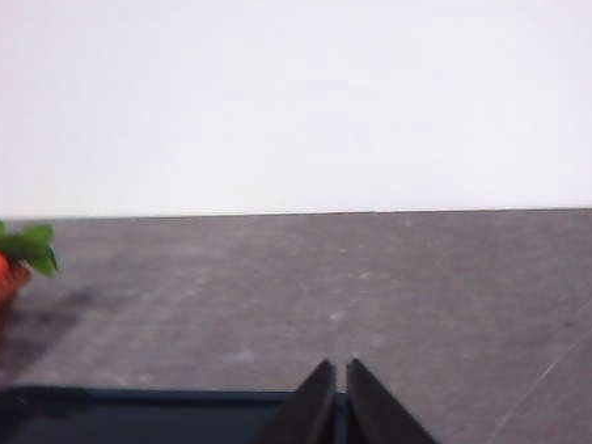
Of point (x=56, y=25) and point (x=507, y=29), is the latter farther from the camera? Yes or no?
No
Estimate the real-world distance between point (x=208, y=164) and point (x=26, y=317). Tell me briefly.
Point (x=208, y=164) and point (x=26, y=317) sit about 29.6 cm from each other.
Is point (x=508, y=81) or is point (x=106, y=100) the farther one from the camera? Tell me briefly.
Given point (x=508, y=81) and point (x=106, y=100), the farther one from the lens is point (x=106, y=100).
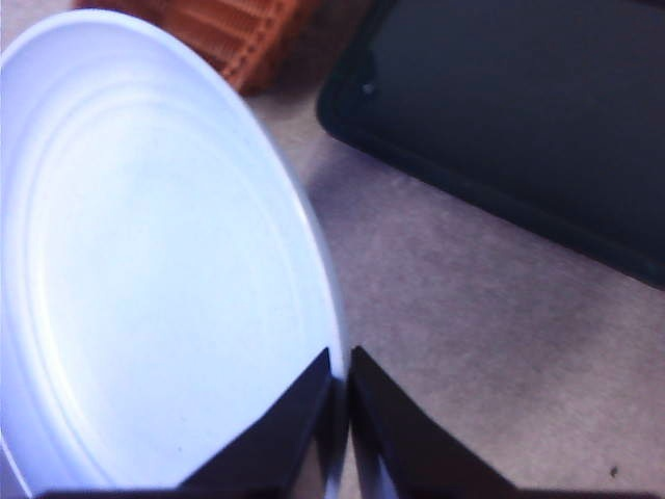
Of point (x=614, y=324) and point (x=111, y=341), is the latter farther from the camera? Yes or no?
No
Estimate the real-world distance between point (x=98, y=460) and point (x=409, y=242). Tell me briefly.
Point (x=98, y=460) and point (x=409, y=242) sit about 20.0 cm from each other.
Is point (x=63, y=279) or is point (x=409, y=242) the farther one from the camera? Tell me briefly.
Given point (x=63, y=279) and point (x=409, y=242), the farther one from the lens is point (x=409, y=242).
